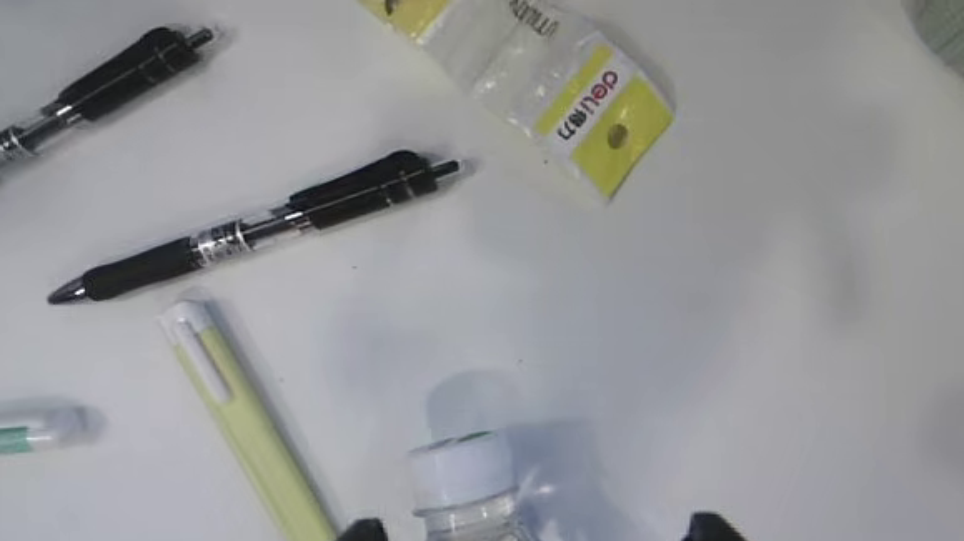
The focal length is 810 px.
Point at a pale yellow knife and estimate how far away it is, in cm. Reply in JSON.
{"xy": [252, 451], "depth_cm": 27.5}
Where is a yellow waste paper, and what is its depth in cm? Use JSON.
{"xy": [558, 80], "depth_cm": 25.6}
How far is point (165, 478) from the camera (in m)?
0.287
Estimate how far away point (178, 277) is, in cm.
28.4
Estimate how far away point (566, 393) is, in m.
0.273
